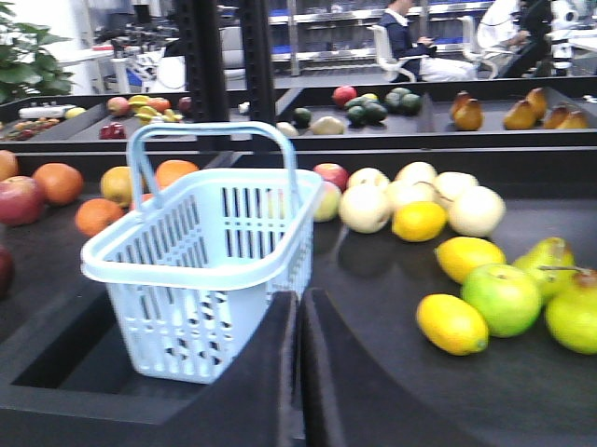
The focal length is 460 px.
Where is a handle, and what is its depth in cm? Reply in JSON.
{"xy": [137, 158], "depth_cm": 50.9}
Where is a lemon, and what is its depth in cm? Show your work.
Pixel: (452, 325)
Edge pixels: (439, 346), (466, 303)
Size in the image = √((466 − 439)² + (346 − 303)²) = 51 px
Actual size ≈ 5.5 cm
Distance = focal length × actual size / size in the image = 460 × 5.5 / 51 = 49.6 cm
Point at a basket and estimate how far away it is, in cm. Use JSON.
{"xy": [225, 250], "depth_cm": 68.3}
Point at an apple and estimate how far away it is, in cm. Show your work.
Pixel: (21, 193)
Edge pixels: (22, 176), (22, 223)
Size in the image = 223 − 176 = 47 px
Actual size ≈ 9.2 cm
Distance = focal length × actual size / size in the image = 460 × 9.2 / 47 = 90.0 cm
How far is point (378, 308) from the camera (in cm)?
58.1
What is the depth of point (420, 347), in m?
0.512
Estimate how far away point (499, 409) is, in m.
0.430
